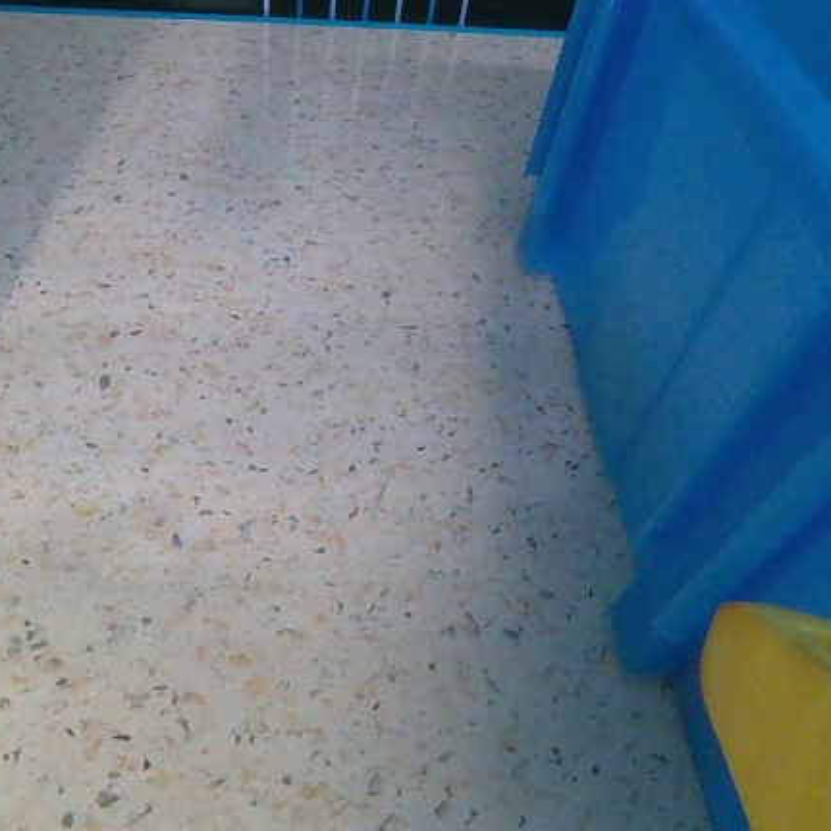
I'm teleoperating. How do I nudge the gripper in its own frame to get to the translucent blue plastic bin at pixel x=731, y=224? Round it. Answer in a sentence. The TCP reaches the translucent blue plastic bin after a tool-frame translation of 8 cm right, 3 cm up and 7 cm forward.
